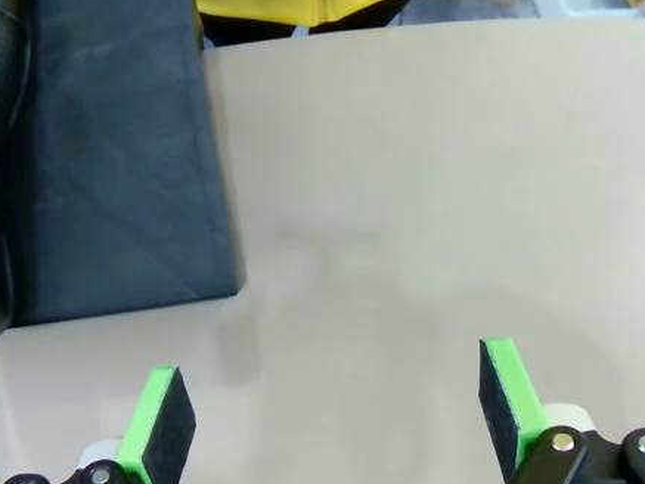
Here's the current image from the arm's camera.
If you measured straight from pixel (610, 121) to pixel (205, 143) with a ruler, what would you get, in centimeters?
about 35.9 cm
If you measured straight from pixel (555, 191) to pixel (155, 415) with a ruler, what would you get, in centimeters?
about 40.2 cm
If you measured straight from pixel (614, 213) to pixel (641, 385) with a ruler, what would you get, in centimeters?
about 15.8 cm
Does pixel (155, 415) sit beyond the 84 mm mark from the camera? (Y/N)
Y
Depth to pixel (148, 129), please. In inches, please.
about 12.8 in
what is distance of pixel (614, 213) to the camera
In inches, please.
about 16.8 in
